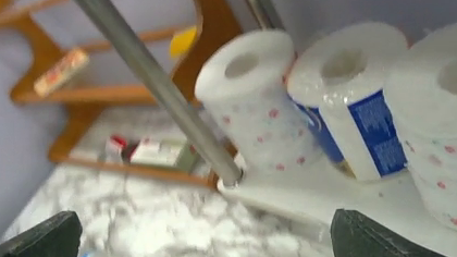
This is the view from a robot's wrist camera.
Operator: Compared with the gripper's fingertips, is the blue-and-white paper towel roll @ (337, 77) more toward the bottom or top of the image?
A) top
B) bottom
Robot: A
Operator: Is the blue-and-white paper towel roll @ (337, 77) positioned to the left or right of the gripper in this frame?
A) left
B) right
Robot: B
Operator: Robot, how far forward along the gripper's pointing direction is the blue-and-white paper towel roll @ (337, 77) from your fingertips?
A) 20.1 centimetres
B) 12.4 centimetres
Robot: A
